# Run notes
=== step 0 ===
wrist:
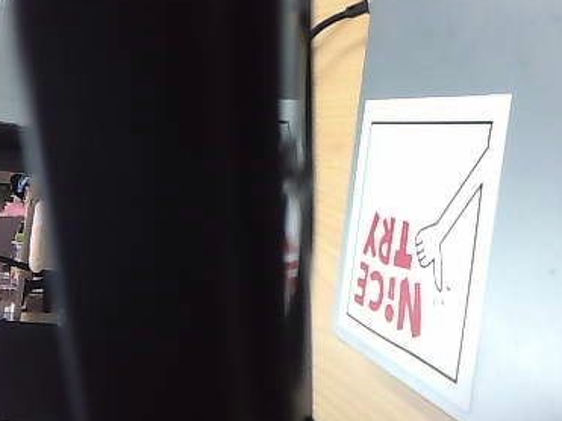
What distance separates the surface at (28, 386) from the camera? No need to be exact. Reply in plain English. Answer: In this image, the depth of the surface at (28, 386) is roughly 2.7 metres.
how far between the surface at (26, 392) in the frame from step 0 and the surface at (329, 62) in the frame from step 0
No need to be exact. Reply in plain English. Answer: Taking depth into account, the surface at (26, 392) in the frame from step 0 and the surface at (329, 62) in the frame from step 0 are 2.6 metres apart.
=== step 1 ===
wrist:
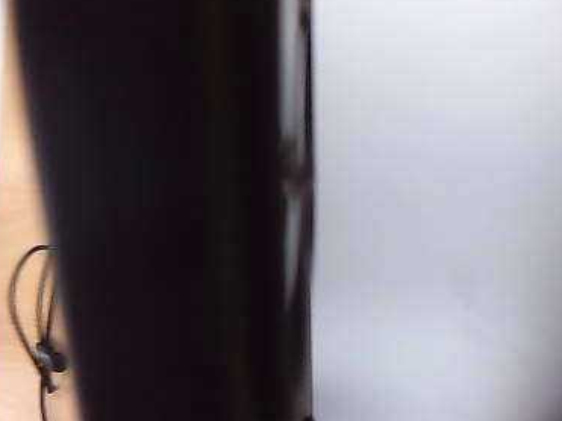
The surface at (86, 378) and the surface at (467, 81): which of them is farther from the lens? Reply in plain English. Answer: Of the surface at (86, 378) and the surface at (467, 81), the more remote from the camera is the surface at (467, 81).
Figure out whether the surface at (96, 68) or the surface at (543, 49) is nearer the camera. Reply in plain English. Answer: Between the surface at (96, 68) and the surface at (543, 49), the nearer to the camera turns out to be the surface at (96, 68).
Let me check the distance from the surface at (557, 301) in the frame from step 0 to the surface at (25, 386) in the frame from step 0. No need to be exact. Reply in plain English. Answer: The distance separating the surface at (557, 301) in the frame from step 0 and the surface at (25, 386) in the frame from step 0 is roughly 2.8 metres.
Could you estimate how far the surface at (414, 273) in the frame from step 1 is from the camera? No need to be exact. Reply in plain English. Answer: Relative to the camera, the surface at (414, 273) in the frame from step 1 sits at a depth of 0.2 metres.
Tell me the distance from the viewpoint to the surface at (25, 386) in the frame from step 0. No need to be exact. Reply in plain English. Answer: The camera sees the surface at (25, 386) in the frame from step 0 at a depth of 2.7 metres.
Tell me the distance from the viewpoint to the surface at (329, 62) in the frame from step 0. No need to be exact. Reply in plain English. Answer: The surface at (329, 62) in the frame from step 0 lies at roughly 0.4 metres from the camera.
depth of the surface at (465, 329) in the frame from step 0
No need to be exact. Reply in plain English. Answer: In camera coordinates, the surface at (465, 329) in the frame from step 0 has a depth of 0.2 metres.
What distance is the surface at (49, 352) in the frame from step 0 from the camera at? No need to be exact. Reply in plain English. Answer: The photo places the surface at (49, 352) in the frame from step 0 at a depth of 2.7 metres.
